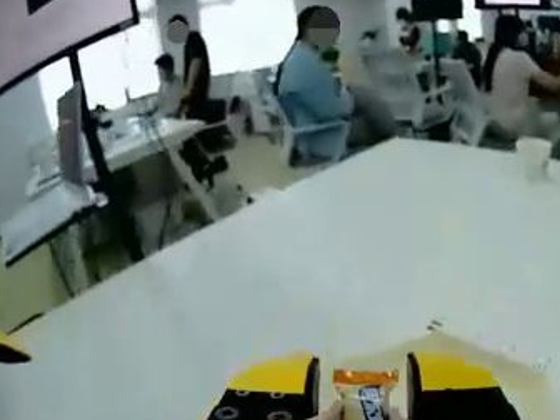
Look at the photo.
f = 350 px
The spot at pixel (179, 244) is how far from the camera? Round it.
67 centimeters
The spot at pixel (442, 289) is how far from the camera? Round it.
39 centimeters
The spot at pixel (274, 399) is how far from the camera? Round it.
8 centimeters
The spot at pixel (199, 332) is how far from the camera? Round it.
43 centimeters
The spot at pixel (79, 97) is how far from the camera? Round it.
63 centimeters
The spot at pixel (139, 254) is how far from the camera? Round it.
93 centimeters
